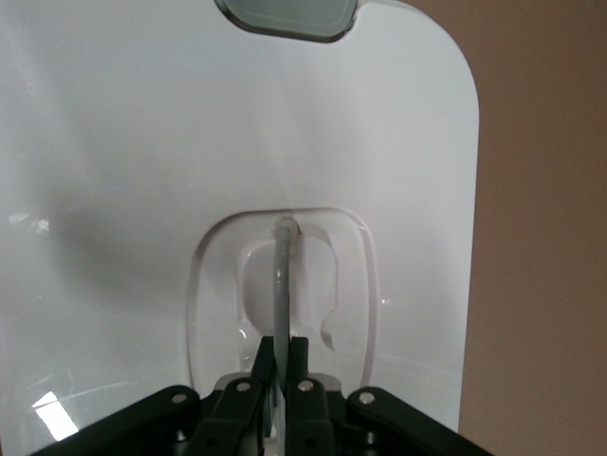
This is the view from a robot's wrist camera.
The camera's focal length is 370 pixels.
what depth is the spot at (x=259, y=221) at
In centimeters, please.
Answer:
Roughly 17.8 cm.
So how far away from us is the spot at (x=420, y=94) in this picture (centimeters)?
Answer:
Roughly 18.5 cm.
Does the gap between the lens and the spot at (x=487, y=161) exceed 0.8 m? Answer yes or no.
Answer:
No.
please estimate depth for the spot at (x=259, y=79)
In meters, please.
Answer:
Roughly 0.163 m.
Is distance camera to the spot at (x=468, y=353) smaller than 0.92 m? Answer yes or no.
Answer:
Yes.
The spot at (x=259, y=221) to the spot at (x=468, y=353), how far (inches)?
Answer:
Roughly 12.4 in.
